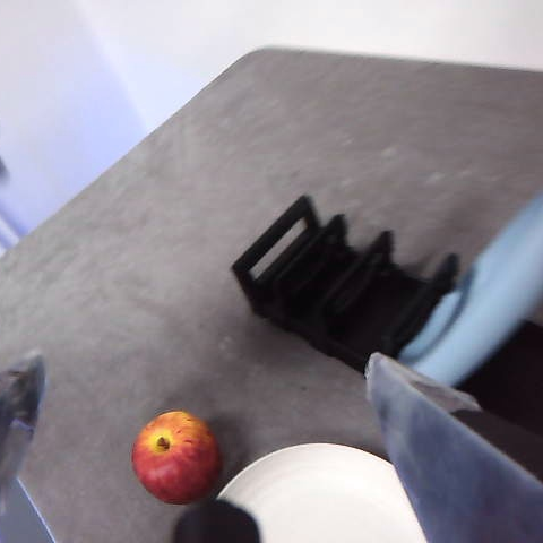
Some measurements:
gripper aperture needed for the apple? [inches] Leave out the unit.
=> 3.0
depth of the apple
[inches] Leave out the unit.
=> 16.4
